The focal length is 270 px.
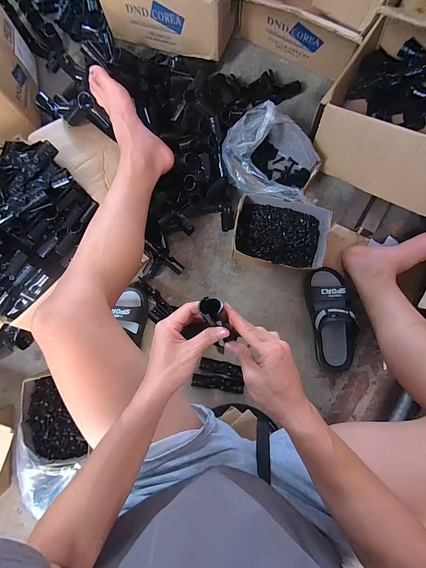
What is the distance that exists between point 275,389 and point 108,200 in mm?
466

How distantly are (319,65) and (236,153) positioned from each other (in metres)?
0.387

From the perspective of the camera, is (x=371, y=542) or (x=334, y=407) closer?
(x=371, y=542)

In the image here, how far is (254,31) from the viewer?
2.410ft

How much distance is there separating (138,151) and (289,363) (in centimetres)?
50.5

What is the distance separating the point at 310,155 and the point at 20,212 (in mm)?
671

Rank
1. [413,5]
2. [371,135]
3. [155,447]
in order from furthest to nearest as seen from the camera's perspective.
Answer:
[413,5], [371,135], [155,447]

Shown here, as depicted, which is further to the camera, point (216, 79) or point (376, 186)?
point (216, 79)

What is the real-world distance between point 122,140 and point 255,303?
0.477 m

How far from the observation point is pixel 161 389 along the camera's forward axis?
343 mm

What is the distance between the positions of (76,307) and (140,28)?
0.748 meters

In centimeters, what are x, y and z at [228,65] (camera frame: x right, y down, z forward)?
(4.3, -61.4, 77.0)

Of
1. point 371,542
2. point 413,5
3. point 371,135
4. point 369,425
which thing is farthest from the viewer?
point 413,5

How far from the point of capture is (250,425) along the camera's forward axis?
1.761 feet

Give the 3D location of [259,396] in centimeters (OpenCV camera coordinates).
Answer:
(6.0, 14.4, 35.0)

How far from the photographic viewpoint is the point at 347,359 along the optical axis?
2.172 feet

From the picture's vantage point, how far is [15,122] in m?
0.661

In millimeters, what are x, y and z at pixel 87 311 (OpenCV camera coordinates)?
(-206, 45, 450)

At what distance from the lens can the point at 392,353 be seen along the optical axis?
1.755 feet

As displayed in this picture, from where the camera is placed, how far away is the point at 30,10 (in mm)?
745

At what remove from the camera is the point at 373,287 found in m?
0.595

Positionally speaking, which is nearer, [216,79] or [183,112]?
[183,112]

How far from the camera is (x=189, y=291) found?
70.8cm
